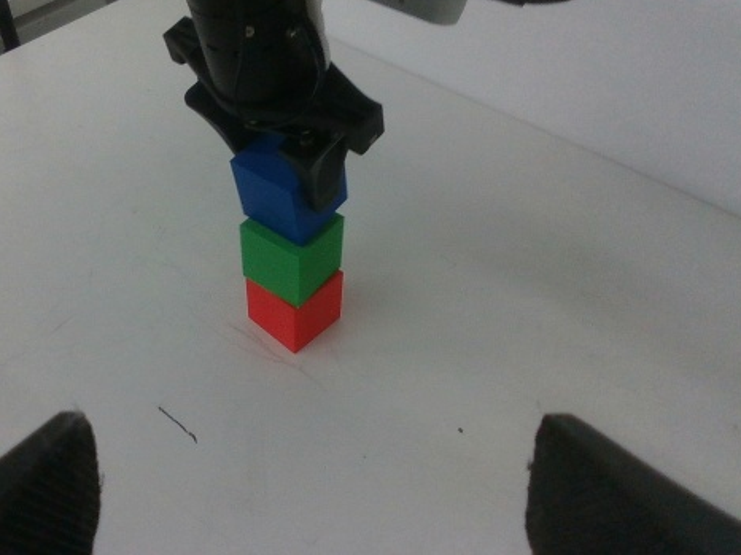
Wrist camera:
**What's the approach distance from the fingertips to the green cube? In mm, please. Roughly is fine.**
333 mm

**Work out how far left or right the green cube is from the claw. In mm, please. Roughly is fine.**
3 mm left

